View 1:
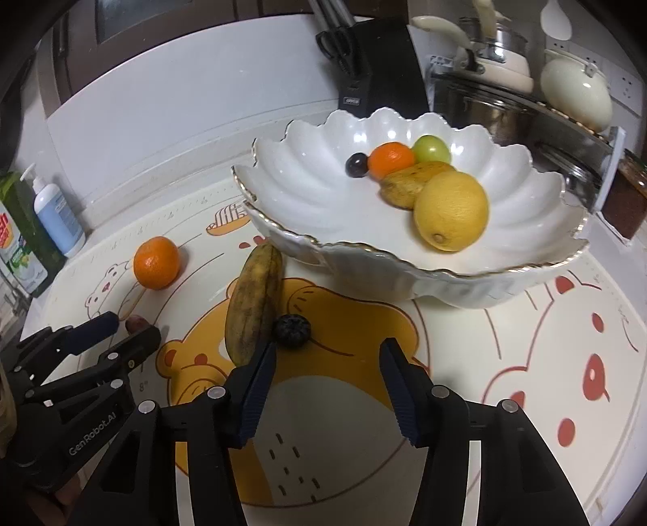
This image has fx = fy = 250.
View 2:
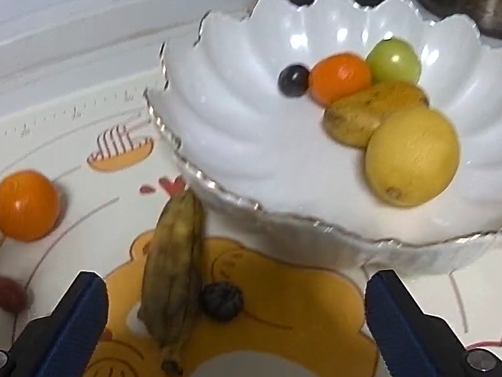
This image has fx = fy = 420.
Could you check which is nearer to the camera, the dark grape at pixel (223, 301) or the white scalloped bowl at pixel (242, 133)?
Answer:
Comparing how far the dark grape at pixel (223, 301) and the white scalloped bowl at pixel (242, 133) are from the camera, the nearer is the dark grape.
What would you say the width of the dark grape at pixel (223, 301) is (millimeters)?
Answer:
The span of the dark grape at pixel (223, 301) from edge to edge is 21 mm.
